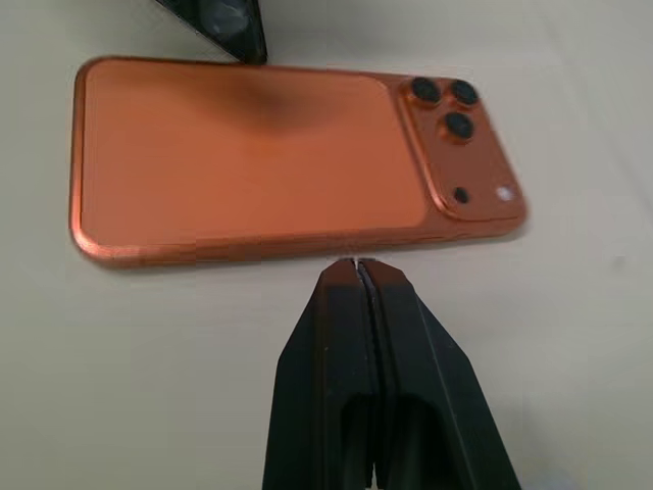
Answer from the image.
quick check: point 359,296 or point 388,99 closer to cam? -> point 359,296
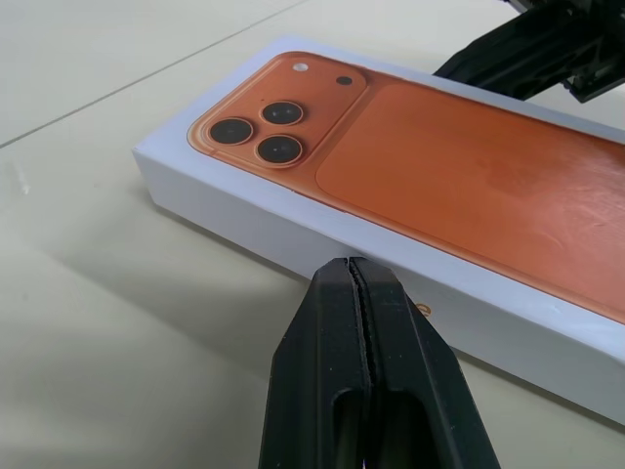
quick check: point 510,137 or point 384,382 closer to cam? -> point 384,382
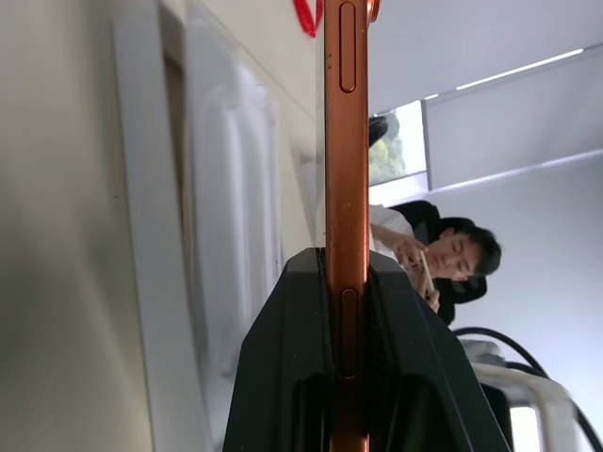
quick check: point 7,293 or point 90,38 closer to cam? -> point 7,293
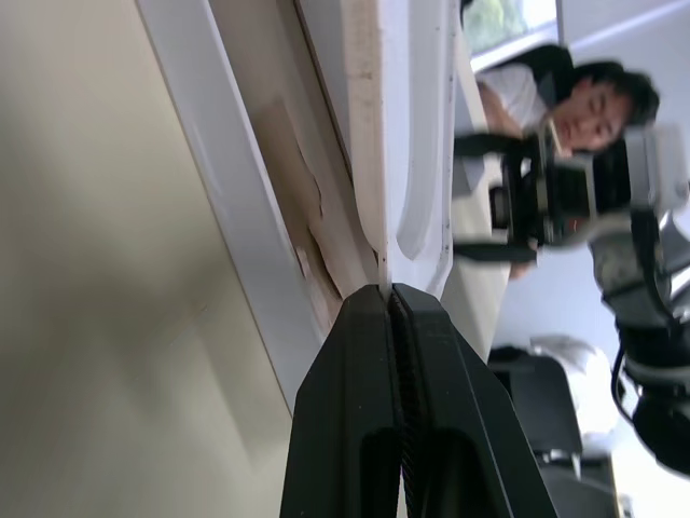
quick check: point 107,477 or point 446,261 closer to cam? -> point 107,477
